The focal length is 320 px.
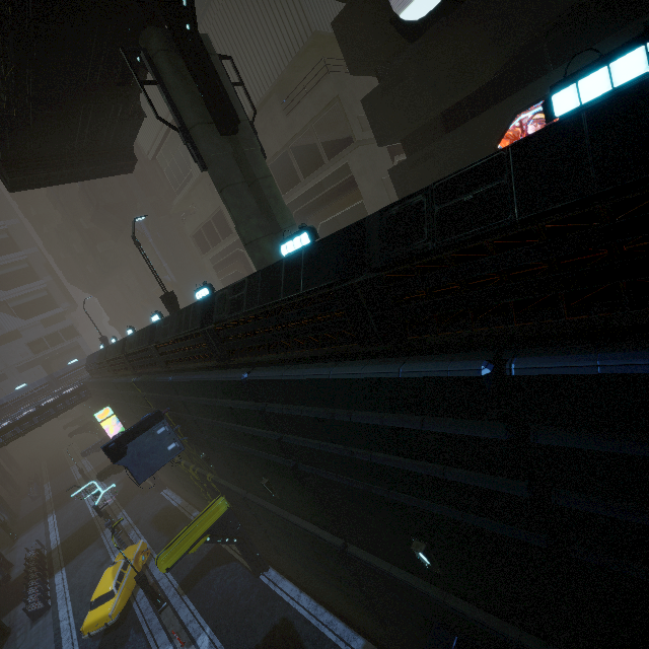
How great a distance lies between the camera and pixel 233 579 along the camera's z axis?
1769cm

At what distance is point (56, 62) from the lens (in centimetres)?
1094

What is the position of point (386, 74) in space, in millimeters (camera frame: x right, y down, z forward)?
(2665, -10682, 13867)

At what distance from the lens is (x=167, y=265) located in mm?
43250

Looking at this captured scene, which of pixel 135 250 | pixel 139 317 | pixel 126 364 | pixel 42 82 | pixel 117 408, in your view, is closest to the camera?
pixel 42 82

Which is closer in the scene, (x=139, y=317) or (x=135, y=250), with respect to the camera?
(x=135, y=250)

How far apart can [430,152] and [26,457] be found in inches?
3905

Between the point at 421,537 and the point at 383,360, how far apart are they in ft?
14.2

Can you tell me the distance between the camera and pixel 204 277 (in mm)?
43438

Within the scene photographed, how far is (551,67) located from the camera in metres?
10.7

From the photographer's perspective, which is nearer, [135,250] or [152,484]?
[152,484]

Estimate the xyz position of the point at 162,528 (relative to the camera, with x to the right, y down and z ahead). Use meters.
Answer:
(-12.41, 15.67, 24.89)

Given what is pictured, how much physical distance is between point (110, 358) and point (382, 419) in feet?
73.3

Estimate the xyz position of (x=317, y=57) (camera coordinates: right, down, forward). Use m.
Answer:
(-0.40, -16.08, 19.53)

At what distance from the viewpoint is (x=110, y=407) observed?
26.5 metres

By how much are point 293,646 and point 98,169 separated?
24463mm

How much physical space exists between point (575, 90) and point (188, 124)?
9445mm

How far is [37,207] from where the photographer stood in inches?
2514

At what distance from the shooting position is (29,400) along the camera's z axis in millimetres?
40812

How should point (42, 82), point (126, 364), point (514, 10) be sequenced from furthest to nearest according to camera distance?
point (126, 364) → point (42, 82) → point (514, 10)

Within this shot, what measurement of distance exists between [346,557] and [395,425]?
688 centimetres

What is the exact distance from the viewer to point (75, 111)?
1345 centimetres

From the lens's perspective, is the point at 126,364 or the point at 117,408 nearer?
the point at 126,364
